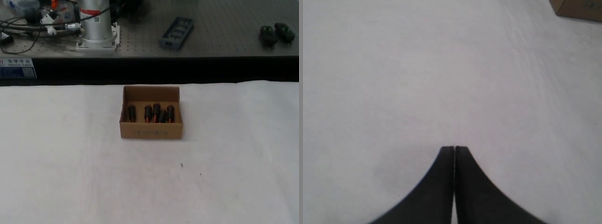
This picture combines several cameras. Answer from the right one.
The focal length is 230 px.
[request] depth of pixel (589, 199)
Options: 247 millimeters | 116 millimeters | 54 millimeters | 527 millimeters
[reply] 247 millimeters
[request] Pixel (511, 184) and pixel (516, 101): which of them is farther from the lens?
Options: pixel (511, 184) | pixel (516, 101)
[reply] pixel (516, 101)
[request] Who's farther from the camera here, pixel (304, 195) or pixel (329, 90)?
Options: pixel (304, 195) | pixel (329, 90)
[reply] pixel (329, 90)
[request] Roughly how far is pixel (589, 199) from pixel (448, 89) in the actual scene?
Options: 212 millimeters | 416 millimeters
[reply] 212 millimeters
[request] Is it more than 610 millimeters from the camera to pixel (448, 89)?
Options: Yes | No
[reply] No
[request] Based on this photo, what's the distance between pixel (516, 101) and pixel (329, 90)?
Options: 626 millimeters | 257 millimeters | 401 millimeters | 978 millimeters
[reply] 257 millimeters
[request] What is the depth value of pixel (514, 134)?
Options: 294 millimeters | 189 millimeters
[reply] 294 millimeters
